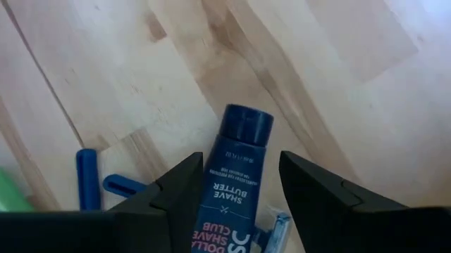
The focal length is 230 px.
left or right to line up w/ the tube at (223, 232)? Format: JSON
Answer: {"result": "left"}
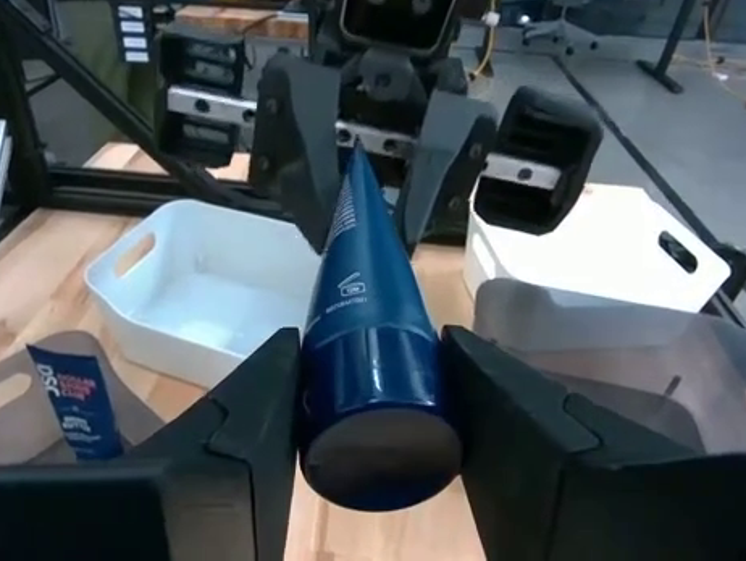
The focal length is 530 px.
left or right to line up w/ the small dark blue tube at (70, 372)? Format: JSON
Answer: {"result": "left"}
